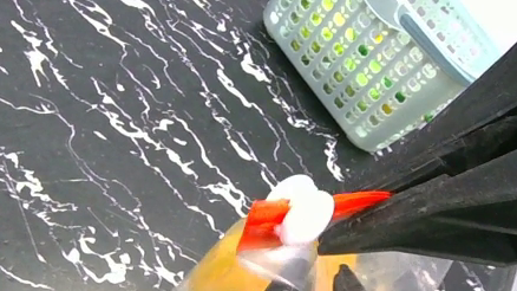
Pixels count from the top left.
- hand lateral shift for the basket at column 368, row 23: 0.046 m to the right
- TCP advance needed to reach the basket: 0.389 m
